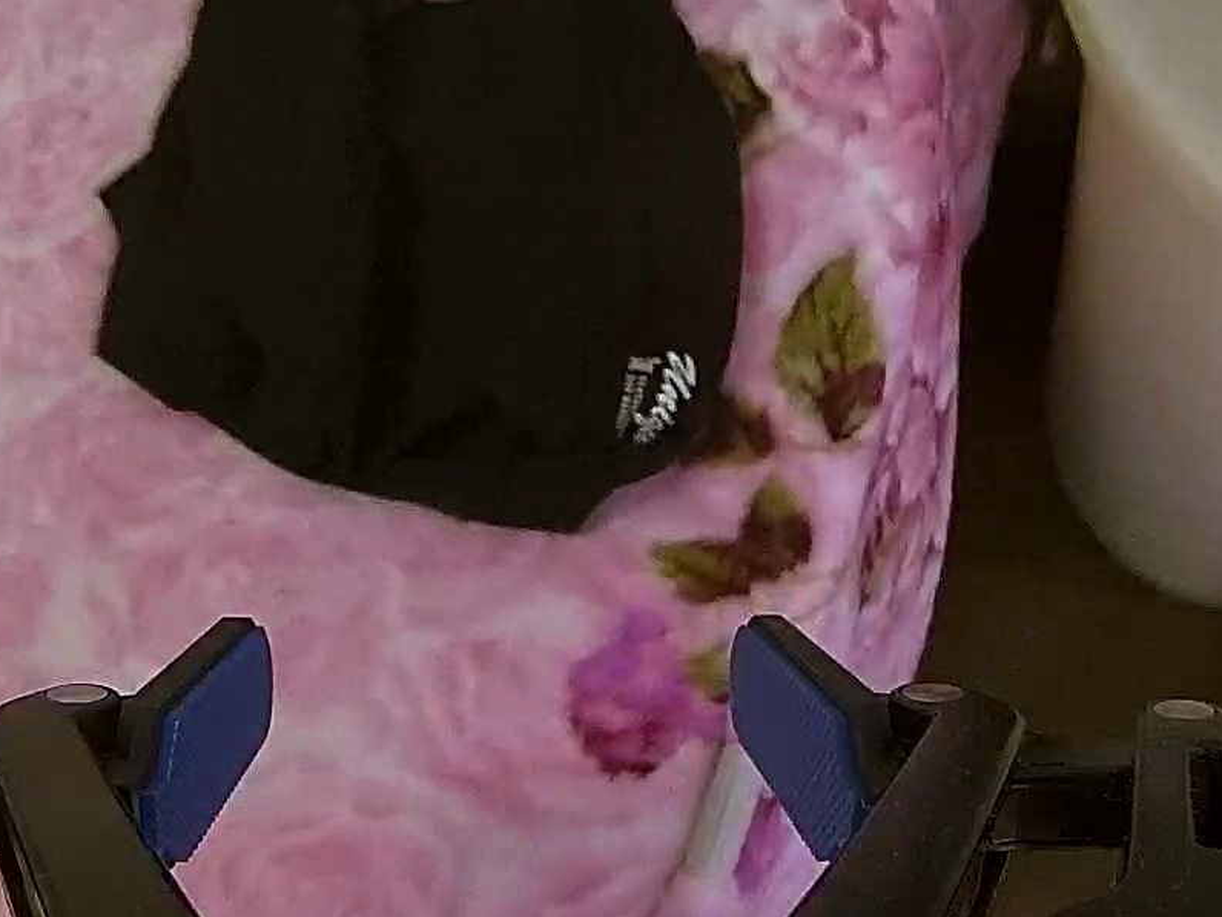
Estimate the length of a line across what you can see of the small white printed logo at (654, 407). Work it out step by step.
Physical size ~ 3.9 cm
Endpoints: (646, 445), (667, 352)
Size in pixels = sqrt((667 - 646)**2 + (445 - 352)**2) = 95 px
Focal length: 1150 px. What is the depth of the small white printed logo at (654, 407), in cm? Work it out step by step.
Depth = focal length * physical size / size in pixels = 1150 * 3.9 / 95 = 47.2 cm
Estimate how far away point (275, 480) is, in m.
0.51
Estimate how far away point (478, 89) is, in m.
0.55
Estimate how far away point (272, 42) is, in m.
0.58
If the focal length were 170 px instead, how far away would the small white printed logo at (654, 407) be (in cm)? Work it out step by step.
Depth = focal length * physical size / size in pixels = 170 * 3.9 / 95 = 7.0 cm
